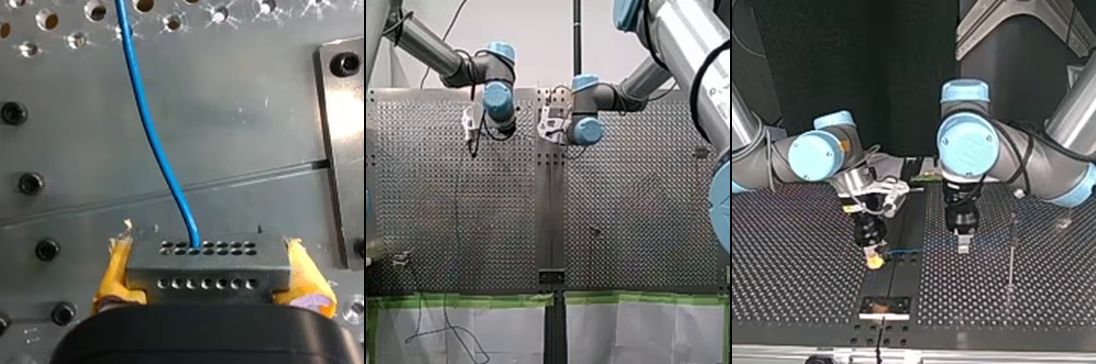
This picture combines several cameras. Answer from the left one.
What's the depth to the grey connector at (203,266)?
11cm
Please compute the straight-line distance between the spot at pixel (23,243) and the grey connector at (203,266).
12cm
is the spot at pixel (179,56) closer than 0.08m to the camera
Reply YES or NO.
NO
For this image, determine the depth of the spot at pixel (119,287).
11cm
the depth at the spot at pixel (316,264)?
21cm
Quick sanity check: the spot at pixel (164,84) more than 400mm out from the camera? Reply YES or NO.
NO
